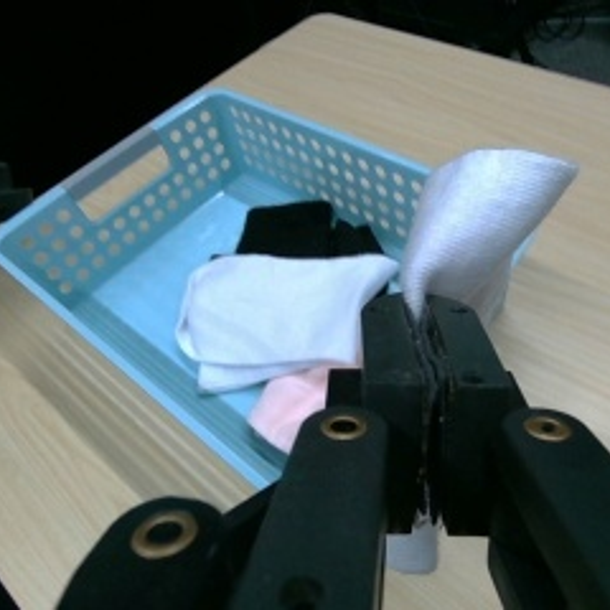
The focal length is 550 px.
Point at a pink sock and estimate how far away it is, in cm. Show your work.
Location: (288, 405)
Edges: (263, 437), (316, 366)
Size in the image = √((316 - 263)² + (437 - 366)²) = 89 px
Actual size ≈ 5.3 cm
Depth = focal length × actual size / size in the image = 550 × 5.3 / 89 = 32.8 cm
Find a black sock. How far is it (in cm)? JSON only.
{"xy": [303, 230], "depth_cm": 42.3}
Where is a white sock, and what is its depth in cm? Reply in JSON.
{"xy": [265, 316], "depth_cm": 36.1}
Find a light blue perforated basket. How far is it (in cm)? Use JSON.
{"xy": [115, 166], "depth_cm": 40.5}
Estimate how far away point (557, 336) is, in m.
0.359
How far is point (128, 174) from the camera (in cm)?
52.7
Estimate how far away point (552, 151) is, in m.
0.470
